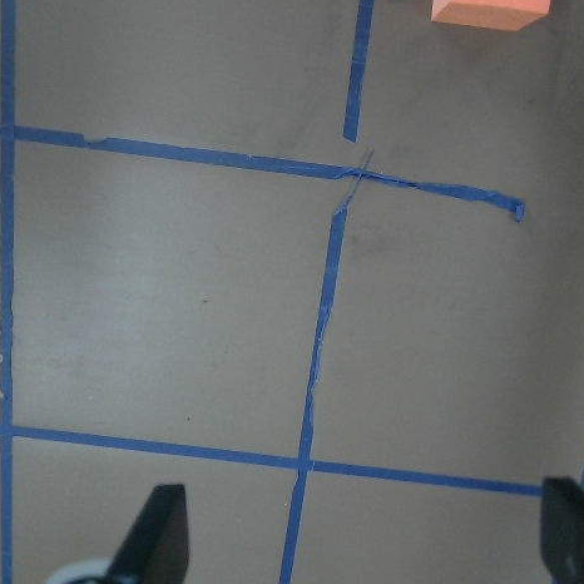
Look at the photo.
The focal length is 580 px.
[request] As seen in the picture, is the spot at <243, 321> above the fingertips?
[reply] yes
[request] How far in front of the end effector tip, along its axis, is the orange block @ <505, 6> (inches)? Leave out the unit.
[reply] 8.0
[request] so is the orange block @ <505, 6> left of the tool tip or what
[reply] no
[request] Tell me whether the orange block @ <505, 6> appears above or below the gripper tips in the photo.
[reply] above
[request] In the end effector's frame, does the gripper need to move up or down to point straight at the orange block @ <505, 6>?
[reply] up
